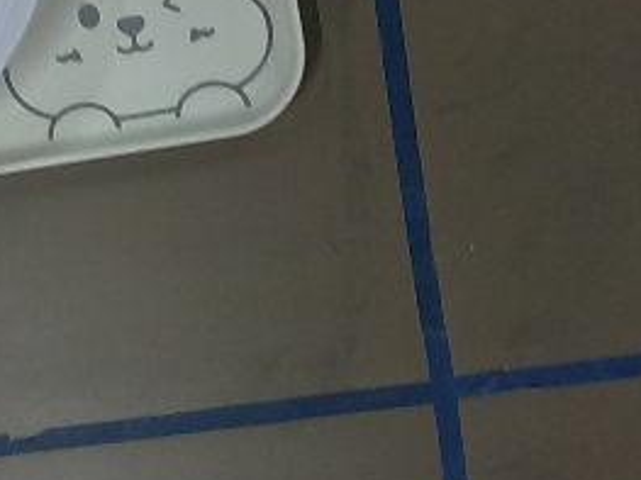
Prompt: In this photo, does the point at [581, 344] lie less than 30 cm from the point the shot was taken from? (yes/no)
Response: No.

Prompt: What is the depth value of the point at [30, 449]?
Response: 49.1 cm.

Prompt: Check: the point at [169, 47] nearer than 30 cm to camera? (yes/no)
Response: No.

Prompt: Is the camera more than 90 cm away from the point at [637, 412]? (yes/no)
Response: No.

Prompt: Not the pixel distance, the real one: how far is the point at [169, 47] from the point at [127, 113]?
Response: 3.3 cm.

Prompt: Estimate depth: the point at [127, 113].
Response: 47.4 cm.

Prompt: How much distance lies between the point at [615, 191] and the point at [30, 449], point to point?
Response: 27.1 cm.

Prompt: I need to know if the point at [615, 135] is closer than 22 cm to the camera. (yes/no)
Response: No.

